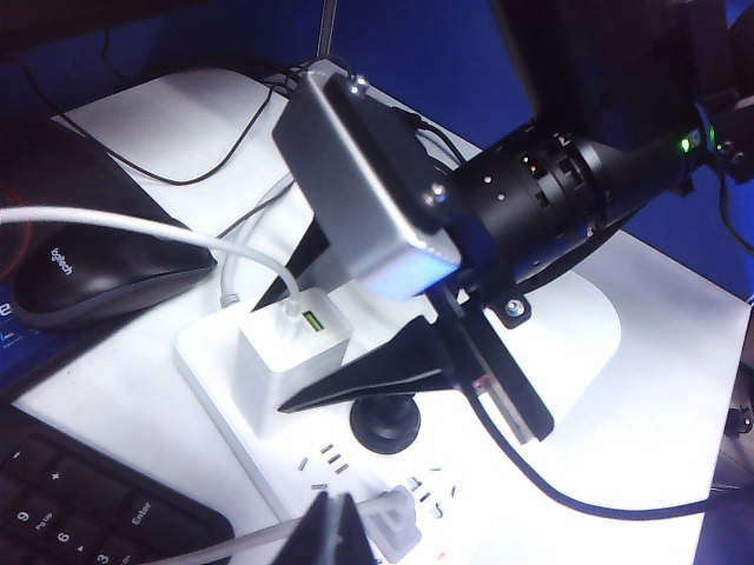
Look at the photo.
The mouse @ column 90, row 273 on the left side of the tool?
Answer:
yes
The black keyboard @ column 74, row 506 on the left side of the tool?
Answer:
yes
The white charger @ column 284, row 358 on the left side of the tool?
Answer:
yes
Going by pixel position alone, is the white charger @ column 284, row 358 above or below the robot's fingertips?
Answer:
The white charger @ column 284, row 358 appears above the robot's fingertips in the photo.
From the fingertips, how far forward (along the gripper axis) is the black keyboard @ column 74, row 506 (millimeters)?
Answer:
I'd say 90 mm.
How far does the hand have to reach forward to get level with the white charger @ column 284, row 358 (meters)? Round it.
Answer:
Around 0.12 m to go.
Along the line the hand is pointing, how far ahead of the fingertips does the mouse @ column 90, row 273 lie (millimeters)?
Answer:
Around 195 mm forward.
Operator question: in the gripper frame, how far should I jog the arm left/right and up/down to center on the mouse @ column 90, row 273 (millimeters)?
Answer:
The sideways and vertical offset from the gripper's axis to the mouse @ column 90, row 273 is 156 mm left and 59 mm down.
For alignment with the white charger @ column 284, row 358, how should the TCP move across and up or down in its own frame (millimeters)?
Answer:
To line the gripper up with the white charger @ column 284, row 358 in its own frame, it should move 35 mm left and 57 mm down.
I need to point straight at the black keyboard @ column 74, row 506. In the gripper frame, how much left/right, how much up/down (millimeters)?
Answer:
Move the gripper 126 mm left and 117 mm down.
